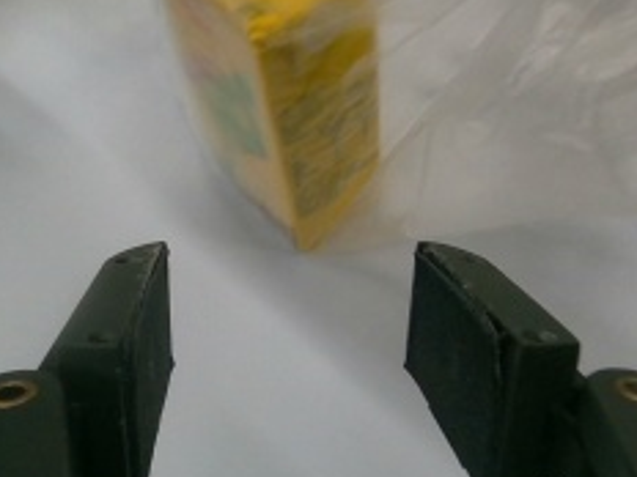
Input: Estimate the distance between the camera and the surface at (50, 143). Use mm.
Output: 300 mm
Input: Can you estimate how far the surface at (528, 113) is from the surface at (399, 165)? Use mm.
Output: 60 mm
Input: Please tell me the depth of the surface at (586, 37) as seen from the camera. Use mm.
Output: 281 mm
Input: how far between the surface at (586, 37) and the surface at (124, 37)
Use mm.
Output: 241 mm
